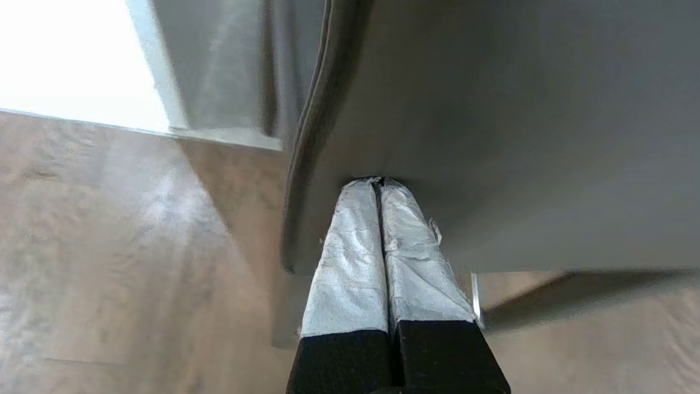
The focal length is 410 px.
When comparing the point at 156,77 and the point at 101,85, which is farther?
the point at 101,85

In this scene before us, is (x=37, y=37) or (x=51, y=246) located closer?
(x=51, y=246)

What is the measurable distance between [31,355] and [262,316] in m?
0.37

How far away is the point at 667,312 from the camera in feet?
2.94

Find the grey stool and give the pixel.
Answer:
(534, 125)

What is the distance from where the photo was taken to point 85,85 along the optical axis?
0.83m

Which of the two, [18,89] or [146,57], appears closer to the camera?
[146,57]

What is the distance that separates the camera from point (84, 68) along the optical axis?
844 millimetres

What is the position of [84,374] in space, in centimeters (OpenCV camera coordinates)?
(-43.2, 28.7, 63.9)

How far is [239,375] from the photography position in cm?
68.4

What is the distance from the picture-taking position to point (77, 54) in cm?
85.4

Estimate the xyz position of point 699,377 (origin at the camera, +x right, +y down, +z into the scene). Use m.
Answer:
(0.721, 0.372, 0.850)

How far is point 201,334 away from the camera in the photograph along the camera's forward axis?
698mm

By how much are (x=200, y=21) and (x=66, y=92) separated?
1.016 ft

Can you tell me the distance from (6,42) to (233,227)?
2.026 feet

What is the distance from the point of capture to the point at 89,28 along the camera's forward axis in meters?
0.89

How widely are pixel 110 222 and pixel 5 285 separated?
0.19 meters

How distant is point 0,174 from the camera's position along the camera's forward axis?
28.81 inches
